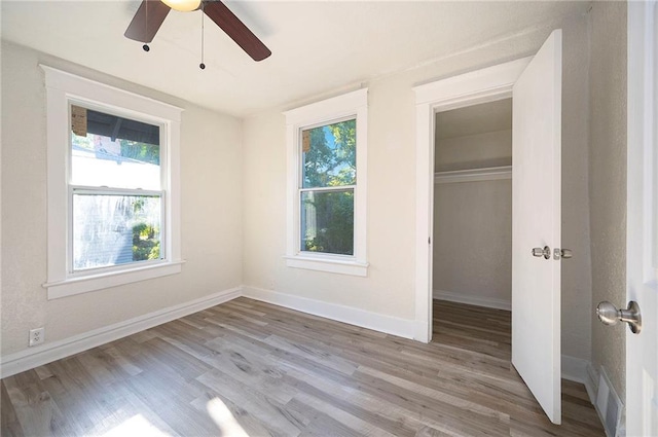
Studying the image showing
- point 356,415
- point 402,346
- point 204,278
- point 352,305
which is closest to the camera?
point 356,415

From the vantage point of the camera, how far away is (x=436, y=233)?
3801 millimetres

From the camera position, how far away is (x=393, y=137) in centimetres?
247

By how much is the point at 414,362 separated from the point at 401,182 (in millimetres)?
1531

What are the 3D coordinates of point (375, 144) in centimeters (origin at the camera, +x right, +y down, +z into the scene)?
(47, -74, 257)

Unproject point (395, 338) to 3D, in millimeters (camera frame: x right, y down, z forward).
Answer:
(619, 1123, 2391)

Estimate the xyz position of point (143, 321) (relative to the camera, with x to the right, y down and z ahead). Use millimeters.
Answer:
(-1913, 1060, 2641)

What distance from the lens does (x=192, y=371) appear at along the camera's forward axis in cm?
192

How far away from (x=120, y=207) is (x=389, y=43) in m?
2.93

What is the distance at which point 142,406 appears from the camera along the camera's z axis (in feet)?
5.20

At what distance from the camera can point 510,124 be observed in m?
3.22

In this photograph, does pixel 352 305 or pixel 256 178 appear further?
pixel 256 178

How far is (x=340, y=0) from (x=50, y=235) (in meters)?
2.87

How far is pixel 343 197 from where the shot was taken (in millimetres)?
2865

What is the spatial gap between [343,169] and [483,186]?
2.00 m

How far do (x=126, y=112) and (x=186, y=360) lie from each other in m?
2.45

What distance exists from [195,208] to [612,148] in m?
3.67

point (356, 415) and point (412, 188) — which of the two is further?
point (412, 188)

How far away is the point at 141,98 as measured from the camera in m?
2.65

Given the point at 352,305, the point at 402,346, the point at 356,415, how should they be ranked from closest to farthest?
the point at 356,415
the point at 402,346
the point at 352,305

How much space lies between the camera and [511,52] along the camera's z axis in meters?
1.98

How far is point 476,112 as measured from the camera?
2.86 meters

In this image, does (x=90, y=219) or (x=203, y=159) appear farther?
(x=203, y=159)
